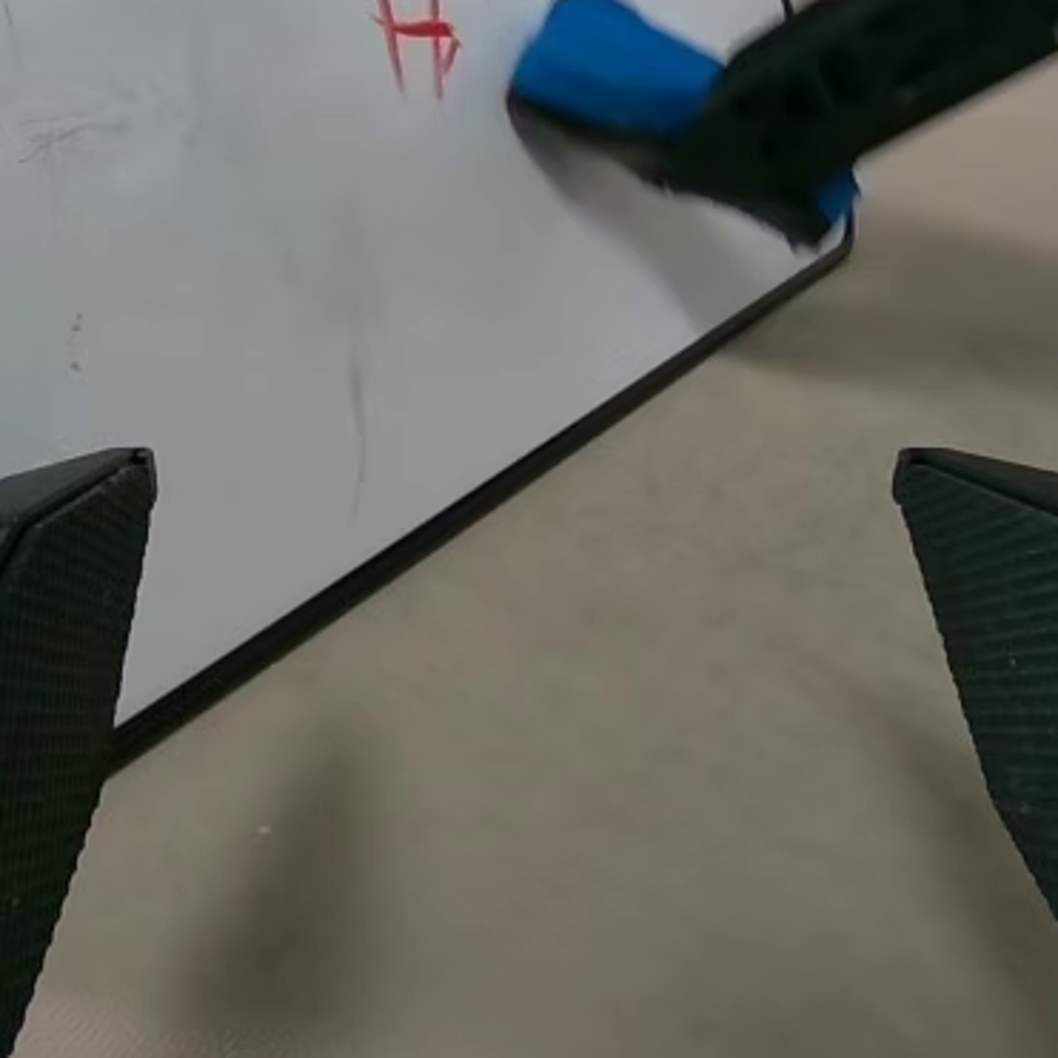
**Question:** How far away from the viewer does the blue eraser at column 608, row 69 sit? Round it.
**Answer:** ~21 centimeters

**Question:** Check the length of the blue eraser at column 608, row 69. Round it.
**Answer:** ~3 centimeters

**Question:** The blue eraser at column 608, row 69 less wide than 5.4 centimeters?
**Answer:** Yes

